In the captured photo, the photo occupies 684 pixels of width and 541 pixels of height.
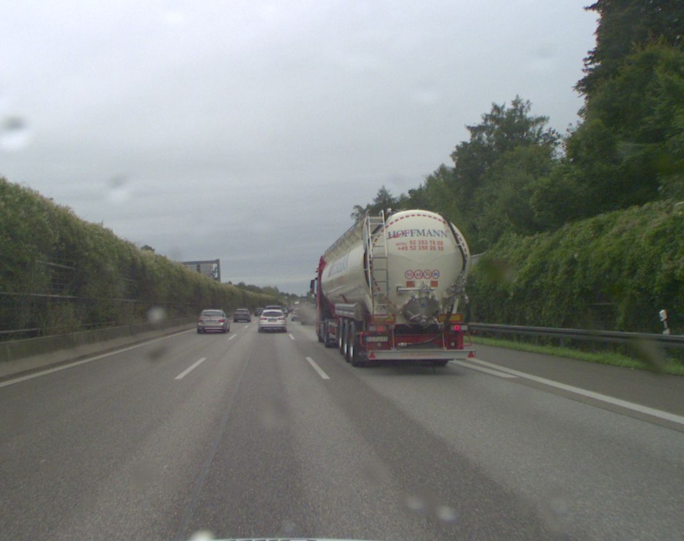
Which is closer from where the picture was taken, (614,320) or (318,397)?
(318,397)

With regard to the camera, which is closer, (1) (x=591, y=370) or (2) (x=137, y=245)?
(1) (x=591, y=370)

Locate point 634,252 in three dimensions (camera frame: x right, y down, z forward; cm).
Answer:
(828, -46, 1942)

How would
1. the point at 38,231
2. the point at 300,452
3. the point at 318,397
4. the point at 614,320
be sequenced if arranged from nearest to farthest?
the point at 300,452 → the point at 318,397 → the point at 38,231 → the point at 614,320

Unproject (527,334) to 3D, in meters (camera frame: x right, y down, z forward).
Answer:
(7.79, 2.84, 28.20)

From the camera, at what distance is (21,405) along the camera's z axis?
9299 mm

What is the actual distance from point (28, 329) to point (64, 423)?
10.0 metres

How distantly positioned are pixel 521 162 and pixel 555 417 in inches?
1261

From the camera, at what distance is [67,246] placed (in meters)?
20.0

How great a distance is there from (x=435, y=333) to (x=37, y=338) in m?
10.4

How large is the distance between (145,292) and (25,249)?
56.6ft

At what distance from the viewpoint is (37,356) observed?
15.3 m

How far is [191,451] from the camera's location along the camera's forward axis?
6.27m

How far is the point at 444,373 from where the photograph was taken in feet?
46.3

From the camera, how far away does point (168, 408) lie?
9034mm

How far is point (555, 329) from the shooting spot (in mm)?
21454

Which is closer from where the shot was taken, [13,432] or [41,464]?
[41,464]

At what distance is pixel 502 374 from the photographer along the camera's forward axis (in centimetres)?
1374

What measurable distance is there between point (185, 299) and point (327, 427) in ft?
135

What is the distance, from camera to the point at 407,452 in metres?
6.55

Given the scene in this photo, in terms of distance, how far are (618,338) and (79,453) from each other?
610 inches

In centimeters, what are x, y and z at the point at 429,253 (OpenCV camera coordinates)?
(169, -32, 1322)

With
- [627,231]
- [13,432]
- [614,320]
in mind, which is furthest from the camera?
[614,320]
